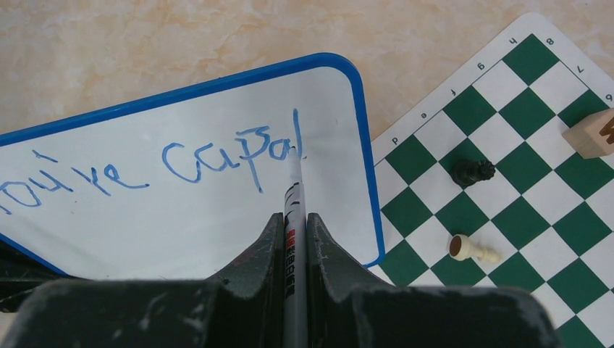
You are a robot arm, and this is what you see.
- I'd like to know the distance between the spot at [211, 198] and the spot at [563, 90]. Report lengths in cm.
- The distance is about 33.5 cm.
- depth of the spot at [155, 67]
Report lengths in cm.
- Looks like 36.6 cm.
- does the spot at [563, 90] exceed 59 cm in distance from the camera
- no
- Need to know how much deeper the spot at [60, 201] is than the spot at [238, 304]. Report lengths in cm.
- Around 18.6 cm deeper.
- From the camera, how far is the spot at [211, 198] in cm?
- Around 22.4 cm.
